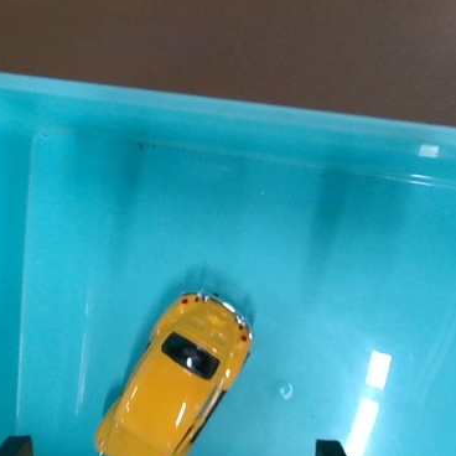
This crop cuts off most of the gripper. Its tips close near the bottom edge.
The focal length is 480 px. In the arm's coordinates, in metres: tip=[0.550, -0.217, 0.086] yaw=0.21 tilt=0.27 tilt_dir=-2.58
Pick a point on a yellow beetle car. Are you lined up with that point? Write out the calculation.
Yellow beetle car: pixel (179, 389)
Where the gripper would land: (213, 386)
Gap right in the picture ≈ -0.015 m
Gap up in the picture ≈ -0.002 m
Picture right, in the arm's axes = (cos(yaw), sin(yaw)) = (cos(0.21), sin(0.21)) = (0.978, 0.208)
Picture up, in the arm's axes = (-sin(yaw), cos(yaw)) = (-0.208, 0.978)
Move = gap right × picture right + gap up × picture up = -0.015 × (0.978, 0.208) + (-0.002) × (-0.208, 0.978) = (-0.014, -0.005) m
Goal = tip + move = (0.550, -0.217) + (-0.014, -0.005) = (0.536, -0.222) m
Distance to move = √((-0.014)² + (-0.005)²) = 0.015 m
Lined up (within 0.02 m)? 0.015 < 0.02, so yes
